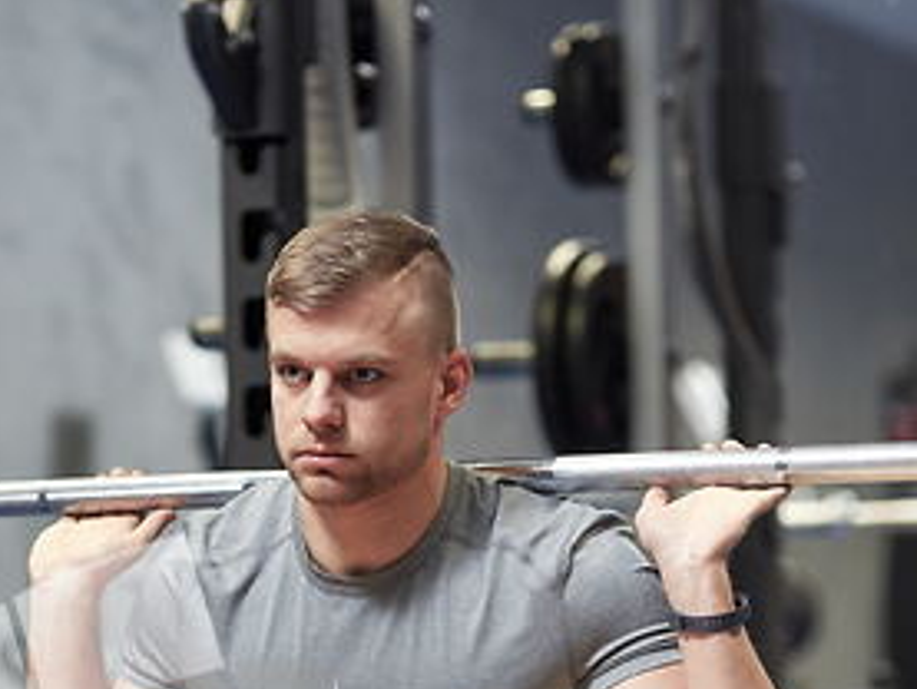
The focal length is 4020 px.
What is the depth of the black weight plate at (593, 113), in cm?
775.4
